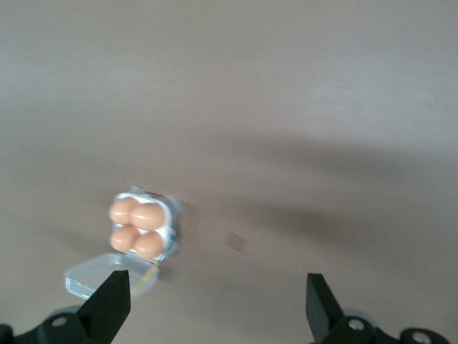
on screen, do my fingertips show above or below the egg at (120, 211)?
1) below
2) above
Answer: 1)
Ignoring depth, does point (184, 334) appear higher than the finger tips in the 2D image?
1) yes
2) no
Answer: 2)
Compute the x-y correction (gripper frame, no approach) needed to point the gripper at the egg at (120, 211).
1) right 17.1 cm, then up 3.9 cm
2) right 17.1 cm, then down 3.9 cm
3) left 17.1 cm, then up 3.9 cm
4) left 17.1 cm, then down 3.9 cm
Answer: 4)
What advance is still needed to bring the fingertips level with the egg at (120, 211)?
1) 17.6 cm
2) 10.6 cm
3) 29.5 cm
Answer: 3)
